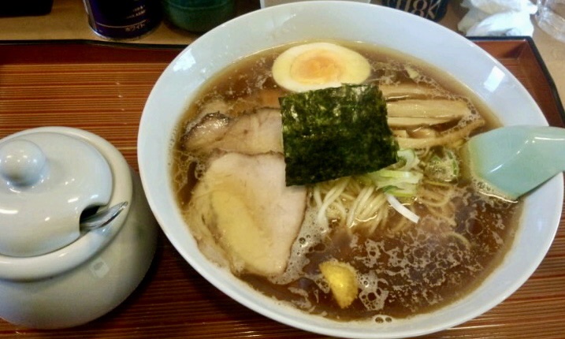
Measured point to point, the yellow ginger piece at (340,281) and the soft-boiled egg half at (319,67) are 14.8 cm apart.
The range from the camera to the soft-boiled egg half is 42.0 cm.
The Euclidean distance from the pale green plastic spoon at (516,158) to the sliced chashu pork at (247,212) measures 14.2 cm.
Relative to the camera, the yellow ginger piece sits at a depth of 33.0 cm.
